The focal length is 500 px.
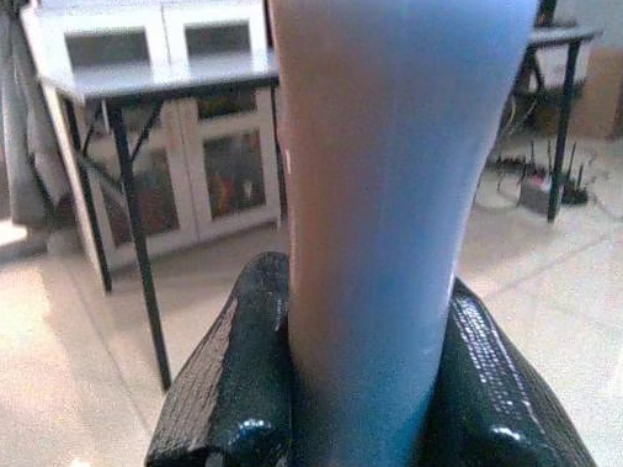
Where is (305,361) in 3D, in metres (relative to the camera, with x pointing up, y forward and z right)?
(-0.016, 0.063, -0.001)

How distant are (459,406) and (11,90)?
5.409 feet

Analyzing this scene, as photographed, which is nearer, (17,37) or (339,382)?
(339,382)

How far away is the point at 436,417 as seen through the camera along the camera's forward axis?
6.5cm

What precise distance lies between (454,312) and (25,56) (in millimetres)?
1634

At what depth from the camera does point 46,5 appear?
3.894 feet

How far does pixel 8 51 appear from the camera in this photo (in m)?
1.390

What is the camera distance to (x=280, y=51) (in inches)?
2.28

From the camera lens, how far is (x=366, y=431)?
0.064 meters

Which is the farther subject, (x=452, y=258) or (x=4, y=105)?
(x=4, y=105)

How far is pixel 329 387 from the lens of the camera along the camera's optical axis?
2.46 inches

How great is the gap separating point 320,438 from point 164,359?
104.4 centimetres

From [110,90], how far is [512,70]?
0.905 metres

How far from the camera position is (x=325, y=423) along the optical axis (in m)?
0.065

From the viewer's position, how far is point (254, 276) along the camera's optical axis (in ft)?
0.248

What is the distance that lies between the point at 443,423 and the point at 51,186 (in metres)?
1.596

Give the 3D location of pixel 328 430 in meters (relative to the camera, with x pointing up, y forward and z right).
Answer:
(-0.026, 0.065, 0.002)

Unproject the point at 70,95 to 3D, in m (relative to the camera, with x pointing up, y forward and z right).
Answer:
(0.249, 0.894, -0.433)

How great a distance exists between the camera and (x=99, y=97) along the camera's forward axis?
84.2cm

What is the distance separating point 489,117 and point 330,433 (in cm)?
4.4

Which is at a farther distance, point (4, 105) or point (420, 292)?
point (4, 105)
